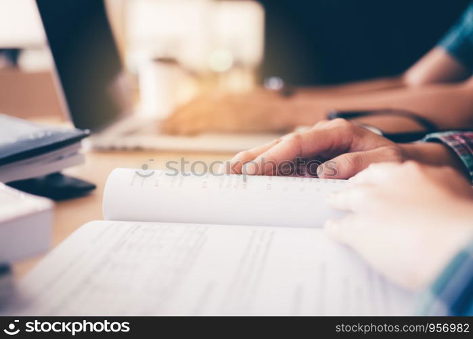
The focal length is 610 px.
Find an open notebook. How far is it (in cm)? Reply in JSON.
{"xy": [206, 253], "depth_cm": 42.8}
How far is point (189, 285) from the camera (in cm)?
39.7
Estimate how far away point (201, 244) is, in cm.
43.9
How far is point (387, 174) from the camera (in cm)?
43.8
